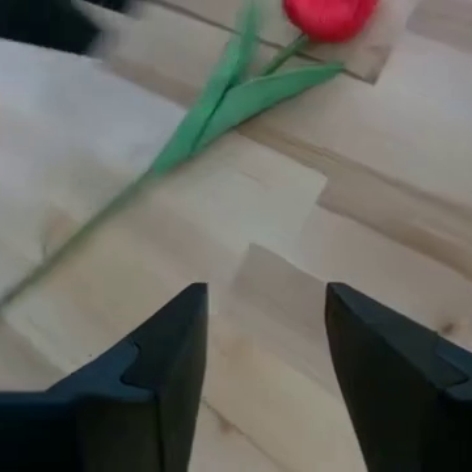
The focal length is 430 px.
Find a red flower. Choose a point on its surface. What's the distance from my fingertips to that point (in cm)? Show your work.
Where the fingertips would meet: pixel (277, 307), depth ≈ 10.9 cm
Red flower: pixel (331, 20), depth ≈ 18.3 cm
Forward = object depth - fingertip depth = 18.3 - 10.9 = 7.4 cm
Right of the fingertips ≈ 3.1 cm
Down from the fingertips ≈ -11.1 cm
Total distance = √(forward² + right² + down²) = √(7.4² + 3.1² + (-11.1)²) = 13.7 cm
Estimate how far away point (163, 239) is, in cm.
23.5
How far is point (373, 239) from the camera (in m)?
0.188
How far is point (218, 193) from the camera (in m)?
0.220
